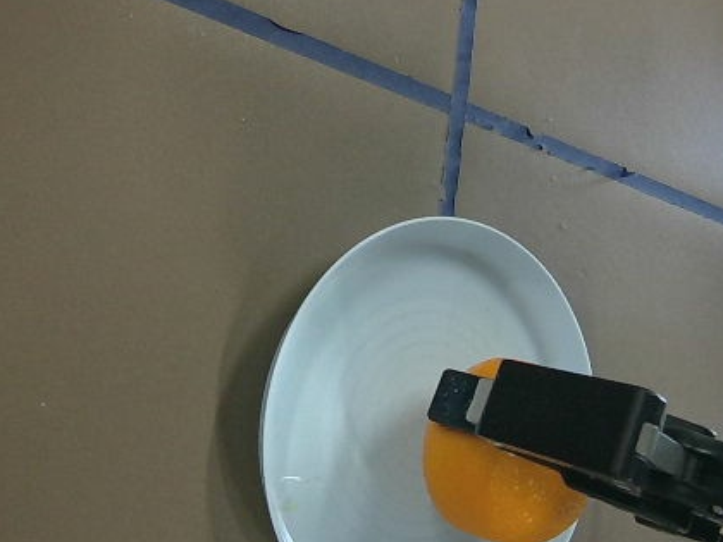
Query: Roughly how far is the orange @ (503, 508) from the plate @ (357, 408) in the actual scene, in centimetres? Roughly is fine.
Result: Taking depth into account, the orange @ (503, 508) and the plate @ (357, 408) are 8cm apart.
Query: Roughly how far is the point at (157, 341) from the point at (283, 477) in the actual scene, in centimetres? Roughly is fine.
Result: Taking depth into account, the point at (157, 341) and the point at (283, 477) are 7cm apart.
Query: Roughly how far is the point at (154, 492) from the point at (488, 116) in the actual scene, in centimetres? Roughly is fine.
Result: Taking depth into account, the point at (154, 492) and the point at (488, 116) are 24cm apart.
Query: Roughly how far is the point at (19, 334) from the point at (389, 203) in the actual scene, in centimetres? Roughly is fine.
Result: Taking depth into account, the point at (19, 334) and the point at (389, 203) are 16cm apart.
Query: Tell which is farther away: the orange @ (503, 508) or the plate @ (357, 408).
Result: Comparing how far the orange @ (503, 508) and the plate @ (357, 408) are from the camera, the farther is the plate.
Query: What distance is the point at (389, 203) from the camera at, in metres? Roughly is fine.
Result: Measured from the camera, the point at (389, 203) is 0.37m away.
